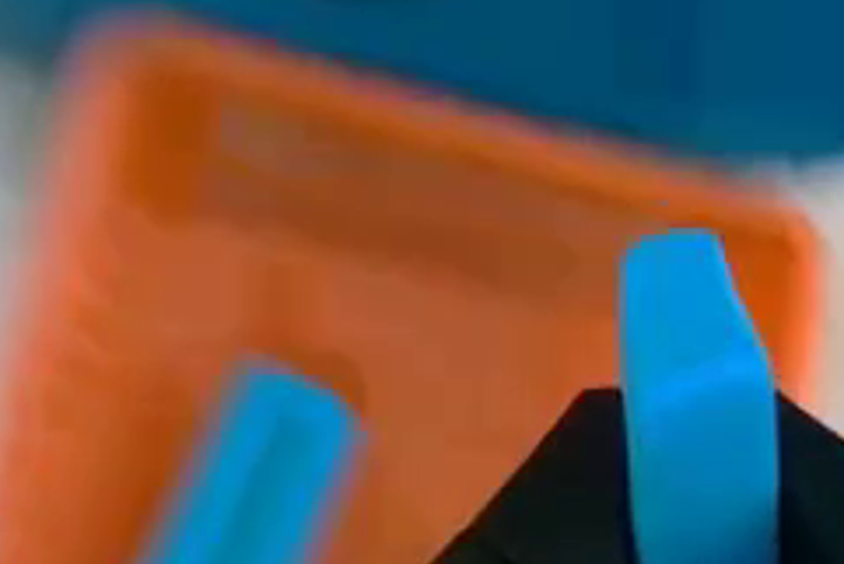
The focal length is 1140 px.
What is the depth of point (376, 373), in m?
0.208
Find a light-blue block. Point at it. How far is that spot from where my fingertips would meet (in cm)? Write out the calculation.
Where the fingertips would meet: pixel (671, 431), depth ≈ 11.0 cm
Light-blue block: pixel (691, 359), depth ≈ 8.3 cm
Forward = object depth − fingertip depth = 8.3 − 11.0 = -2.7 cm
Right of the fingertips ≈ -0.1 cm
Down from the fingertips ≈ -1.0 cm
Straight-line distance = √(forward² + right² + down²) = √((-2.7)² + (-0.1)² + (-1.0)²) = 2.9 cm
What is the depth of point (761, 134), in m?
0.177
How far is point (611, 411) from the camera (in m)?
0.101
